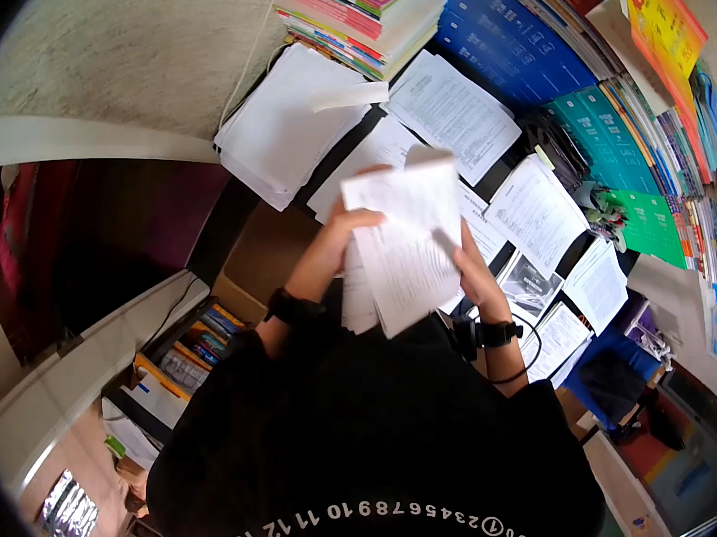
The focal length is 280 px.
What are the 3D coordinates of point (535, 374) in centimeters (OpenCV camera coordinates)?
(61.5, 37.9, 80.2)

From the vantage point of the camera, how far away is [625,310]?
1.025 metres

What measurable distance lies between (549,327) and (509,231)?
36.1cm

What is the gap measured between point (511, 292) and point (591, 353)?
88.1 centimetres

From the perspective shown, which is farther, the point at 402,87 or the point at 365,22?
the point at 402,87

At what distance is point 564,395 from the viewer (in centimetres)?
163.0

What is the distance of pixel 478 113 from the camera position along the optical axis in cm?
58.0

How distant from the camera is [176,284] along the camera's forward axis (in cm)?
131.6

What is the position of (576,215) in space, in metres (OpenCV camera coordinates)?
(0.617, -0.147, 0.618)

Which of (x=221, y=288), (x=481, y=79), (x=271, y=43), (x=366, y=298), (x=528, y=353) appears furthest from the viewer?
(x=221, y=288)

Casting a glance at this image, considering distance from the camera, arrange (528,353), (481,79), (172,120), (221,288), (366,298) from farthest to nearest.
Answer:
(221,288) > (528,353) > (481,79) > (172,120) > (366,298)

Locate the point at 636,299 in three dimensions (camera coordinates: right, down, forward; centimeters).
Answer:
(159.3, 19.6, 102.8)

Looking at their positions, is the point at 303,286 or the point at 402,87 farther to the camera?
the point at 402,87

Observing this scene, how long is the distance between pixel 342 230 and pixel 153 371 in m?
0.993

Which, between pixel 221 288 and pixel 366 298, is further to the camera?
pixel 221 288

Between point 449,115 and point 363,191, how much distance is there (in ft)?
1.483

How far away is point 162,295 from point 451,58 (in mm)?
1546

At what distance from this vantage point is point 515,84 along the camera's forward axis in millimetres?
490

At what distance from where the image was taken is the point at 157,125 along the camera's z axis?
0.398m

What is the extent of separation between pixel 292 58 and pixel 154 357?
1152 millimetres

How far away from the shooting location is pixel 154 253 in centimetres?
124.5

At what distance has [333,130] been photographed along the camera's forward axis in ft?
1.921

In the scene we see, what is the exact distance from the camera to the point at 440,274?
1.291 feet
